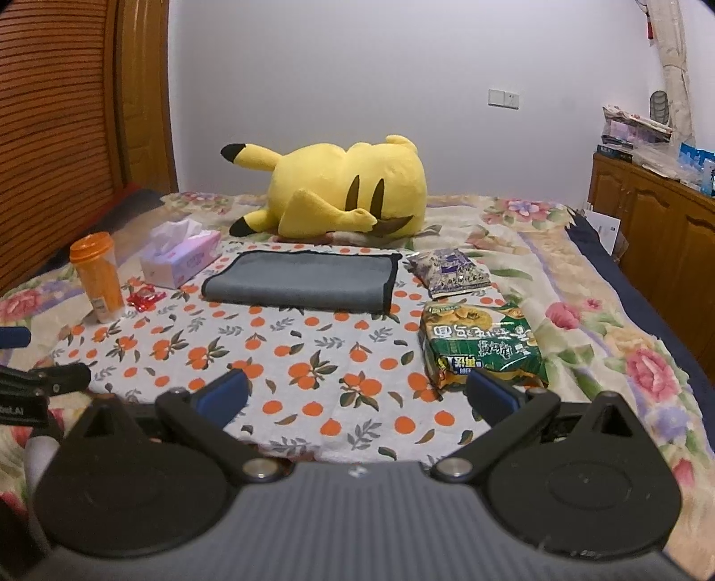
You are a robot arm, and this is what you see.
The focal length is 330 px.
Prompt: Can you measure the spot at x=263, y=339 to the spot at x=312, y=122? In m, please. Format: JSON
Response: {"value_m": 1.59}

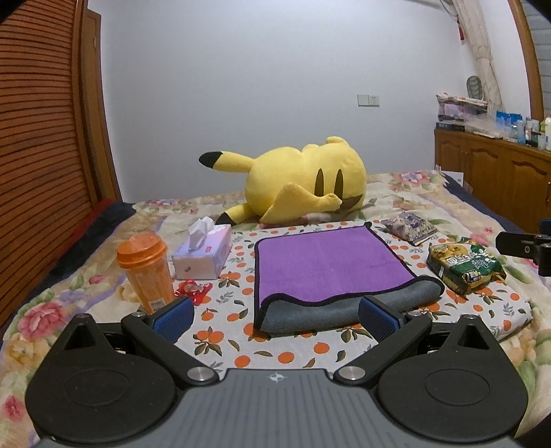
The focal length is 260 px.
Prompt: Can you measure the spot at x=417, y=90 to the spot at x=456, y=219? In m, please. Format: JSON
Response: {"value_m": 1.49}

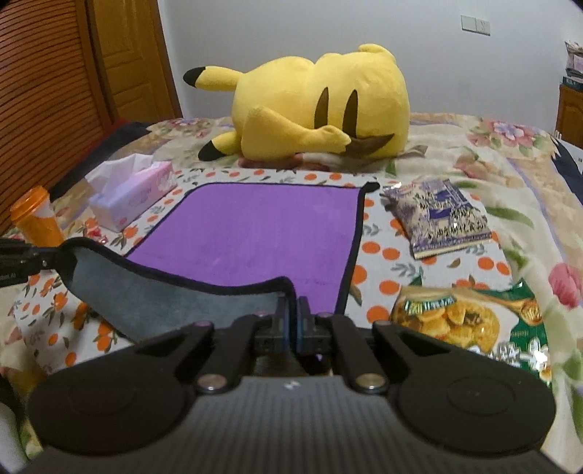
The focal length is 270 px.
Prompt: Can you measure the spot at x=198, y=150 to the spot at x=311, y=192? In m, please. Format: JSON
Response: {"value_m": 0.47}

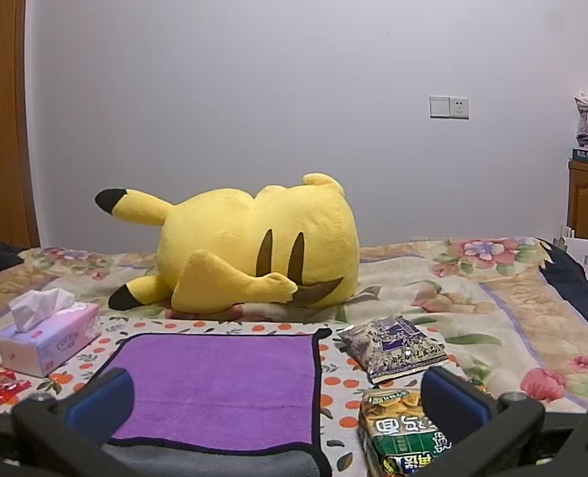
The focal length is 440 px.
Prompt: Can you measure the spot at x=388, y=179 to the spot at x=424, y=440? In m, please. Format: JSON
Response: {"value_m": 1.55}

